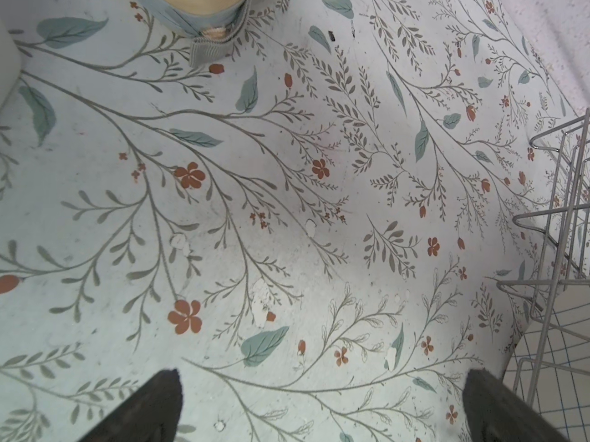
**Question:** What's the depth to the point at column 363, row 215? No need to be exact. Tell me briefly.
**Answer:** 23 centimeters.

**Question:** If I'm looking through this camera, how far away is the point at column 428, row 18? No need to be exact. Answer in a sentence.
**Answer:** It's roughly 29 centimeters from the lens.

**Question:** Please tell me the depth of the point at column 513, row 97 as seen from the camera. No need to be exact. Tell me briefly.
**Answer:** Somewhere near 35 centimeters.

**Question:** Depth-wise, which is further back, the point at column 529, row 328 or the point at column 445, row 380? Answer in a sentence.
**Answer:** That would be the point at column 529, row 328.

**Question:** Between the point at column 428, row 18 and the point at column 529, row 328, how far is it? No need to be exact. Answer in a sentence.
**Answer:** They're about 33 centimeters apart.

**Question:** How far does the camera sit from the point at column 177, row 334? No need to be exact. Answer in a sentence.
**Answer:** It's about 18 centimeters away.

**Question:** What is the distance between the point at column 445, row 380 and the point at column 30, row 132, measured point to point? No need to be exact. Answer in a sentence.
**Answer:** I'd say 32 centimeters.

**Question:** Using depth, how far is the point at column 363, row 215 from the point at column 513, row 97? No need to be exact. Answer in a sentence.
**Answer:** My estimate is 28 centimeters.

